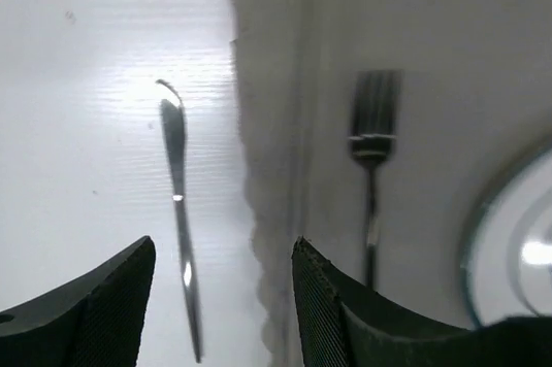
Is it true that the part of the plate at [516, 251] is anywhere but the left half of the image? yes
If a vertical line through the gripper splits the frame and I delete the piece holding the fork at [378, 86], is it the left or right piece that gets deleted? right
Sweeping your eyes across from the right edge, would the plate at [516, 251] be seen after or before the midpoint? before
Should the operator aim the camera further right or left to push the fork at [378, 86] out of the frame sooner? left
